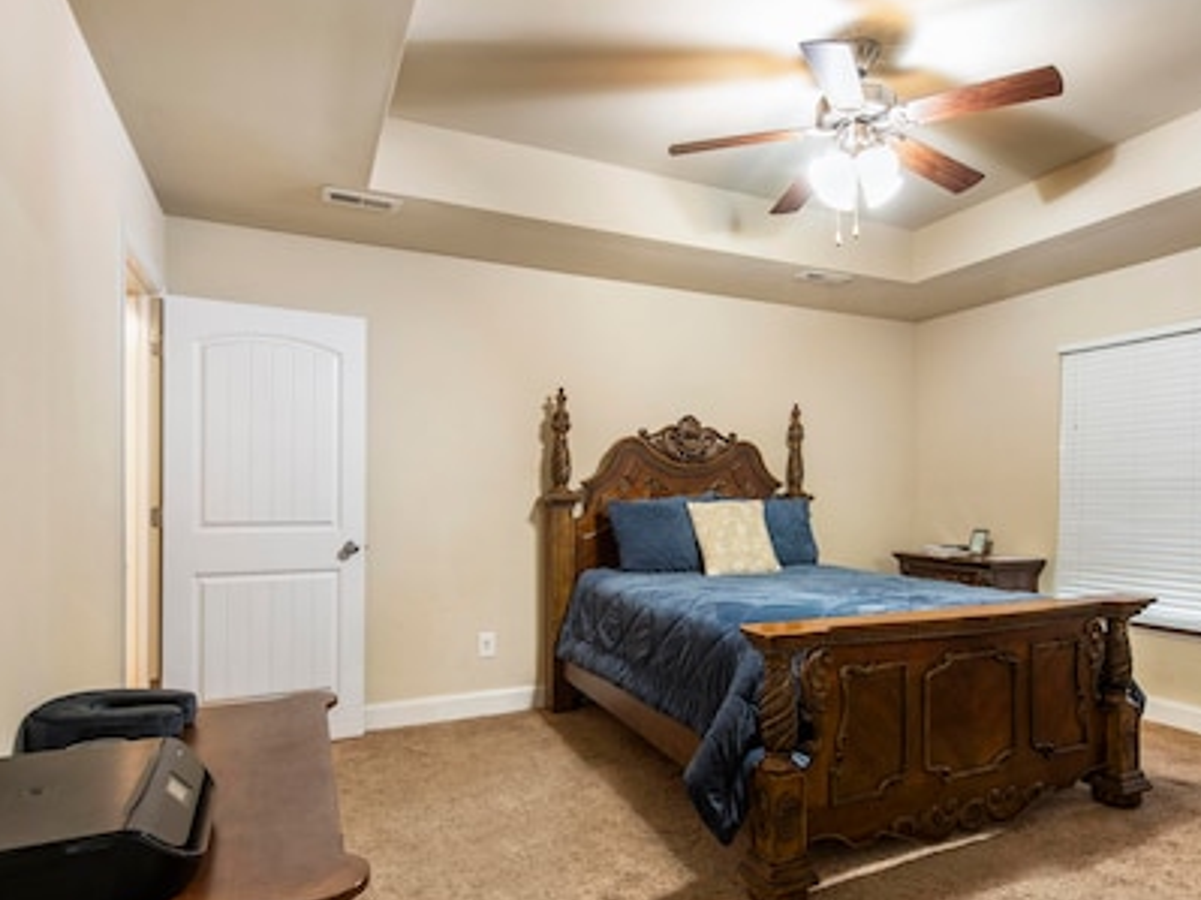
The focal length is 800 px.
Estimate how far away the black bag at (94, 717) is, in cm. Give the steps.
Endpoints: (19, 724), (198, 708)
Actual span: about 33.3 cm
Apparent span = sqrt((198 - 19)^2 + (724 - 708)^2) = 180 px
Depth = focal length * actual span / apparent span = 800 * 33.3 / 180 = 148.0 cm
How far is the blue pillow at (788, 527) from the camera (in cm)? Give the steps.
Endpoints: (785, 496), (797, 566)
Actual span: about 39.1 cm
Apparent span = sqrt((797 - 785)^2 + (566 - 496)^2) = 71 px
Depth = focal length * actual span / apparent span = 800 * 39.1 / 71 = 440.6 cm
